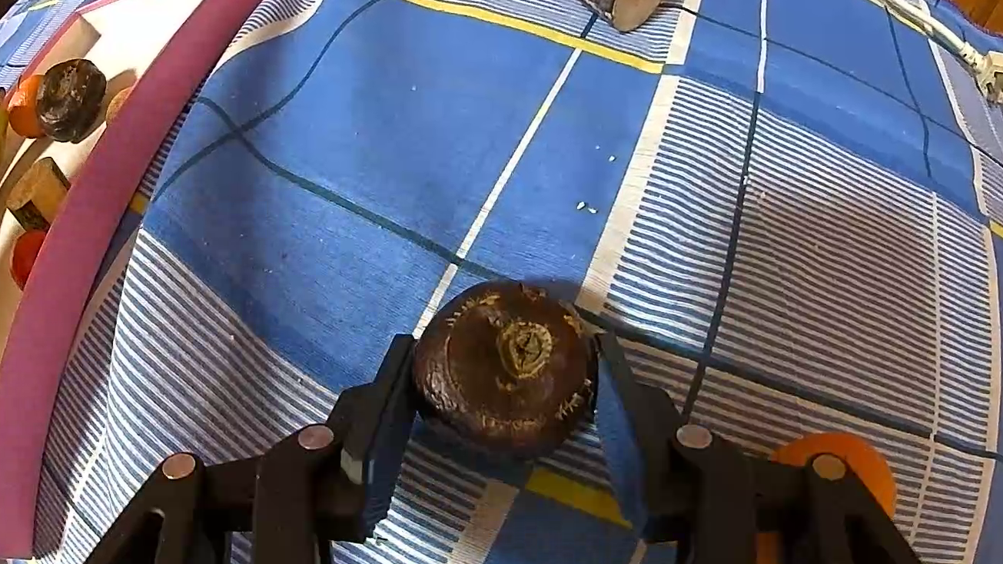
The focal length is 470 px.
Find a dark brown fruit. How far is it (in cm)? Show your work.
Location: (506, 366)
Edges: (436, 315), (581, 418)
Span in the image = √((581 − 436)² + (418 − 315)²) = 178 px
Physical span ≈ 4.1 cm
Distance from the camera = focal length × physical span / span in the image = 470 × 4.1 / 178 = 10.8 cm
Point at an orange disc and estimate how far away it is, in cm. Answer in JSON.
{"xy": [801, 452], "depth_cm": 8.3}
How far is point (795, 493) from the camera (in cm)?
6.3
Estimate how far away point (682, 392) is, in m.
0.115
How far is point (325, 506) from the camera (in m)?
0.063
